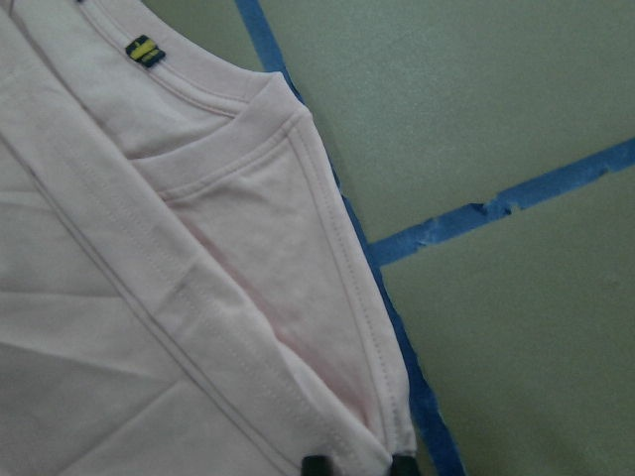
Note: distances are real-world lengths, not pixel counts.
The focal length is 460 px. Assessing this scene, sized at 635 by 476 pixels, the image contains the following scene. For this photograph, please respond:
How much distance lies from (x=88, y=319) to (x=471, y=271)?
14.7 centimetres

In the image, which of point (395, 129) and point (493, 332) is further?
point (395, 129)

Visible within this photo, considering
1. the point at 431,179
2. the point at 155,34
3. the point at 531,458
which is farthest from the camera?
the point at 155,34

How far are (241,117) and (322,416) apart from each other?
12.4cm

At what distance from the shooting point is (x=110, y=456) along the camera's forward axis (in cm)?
16.3

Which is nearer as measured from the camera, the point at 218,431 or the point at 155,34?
the point at 218,431

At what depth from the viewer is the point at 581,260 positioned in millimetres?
168

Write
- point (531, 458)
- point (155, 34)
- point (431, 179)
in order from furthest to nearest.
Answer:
1. point (155, 34)
2. point (431, 179)
3. point (531, 458)

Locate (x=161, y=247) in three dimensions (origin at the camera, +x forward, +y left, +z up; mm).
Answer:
(182, 63, -4)

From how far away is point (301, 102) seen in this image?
0.196 metres

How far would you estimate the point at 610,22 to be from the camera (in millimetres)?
193

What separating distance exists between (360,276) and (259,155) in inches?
2.60

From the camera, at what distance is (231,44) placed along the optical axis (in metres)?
0.208

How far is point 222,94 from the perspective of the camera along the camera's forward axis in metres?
0.200

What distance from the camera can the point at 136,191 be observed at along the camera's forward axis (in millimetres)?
189

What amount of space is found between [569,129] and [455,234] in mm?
63

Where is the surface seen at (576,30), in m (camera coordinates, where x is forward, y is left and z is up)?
(0.193, -0.109, 0.087)

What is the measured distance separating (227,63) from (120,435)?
0.157 metres

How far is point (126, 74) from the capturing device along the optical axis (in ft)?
0.681

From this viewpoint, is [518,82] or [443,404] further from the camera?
[518,82]

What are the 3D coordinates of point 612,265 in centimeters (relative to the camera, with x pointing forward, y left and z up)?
(16.6, -10.7, -1.0)

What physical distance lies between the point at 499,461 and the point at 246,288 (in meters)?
0.107

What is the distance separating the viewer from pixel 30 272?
18.5 cm
